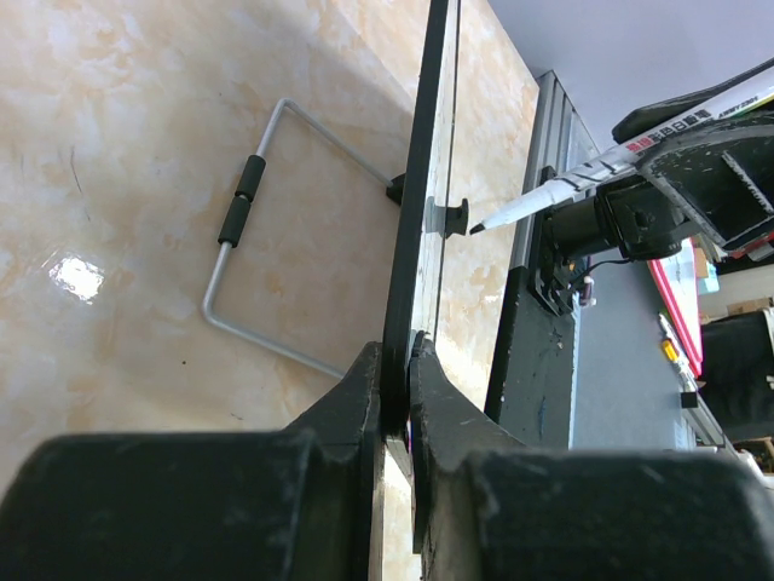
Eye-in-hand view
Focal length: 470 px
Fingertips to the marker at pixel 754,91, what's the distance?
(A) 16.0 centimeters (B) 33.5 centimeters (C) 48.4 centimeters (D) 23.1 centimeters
A
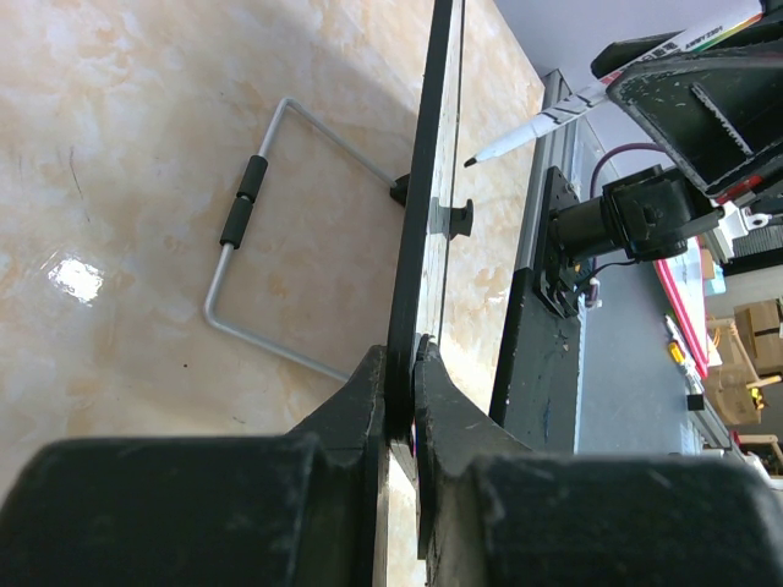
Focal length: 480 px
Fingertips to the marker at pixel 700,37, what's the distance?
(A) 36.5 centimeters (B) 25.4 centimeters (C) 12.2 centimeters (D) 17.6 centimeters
D
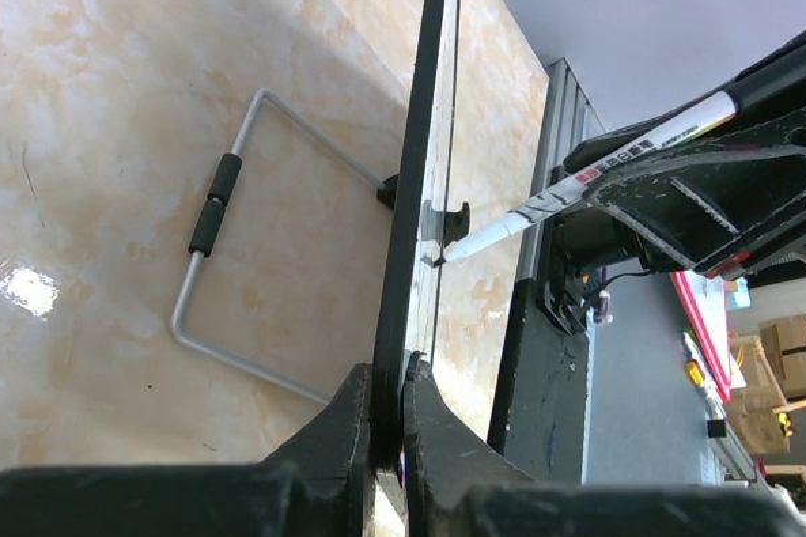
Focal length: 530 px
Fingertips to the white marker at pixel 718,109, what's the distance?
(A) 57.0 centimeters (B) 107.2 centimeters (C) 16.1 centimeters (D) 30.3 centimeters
C
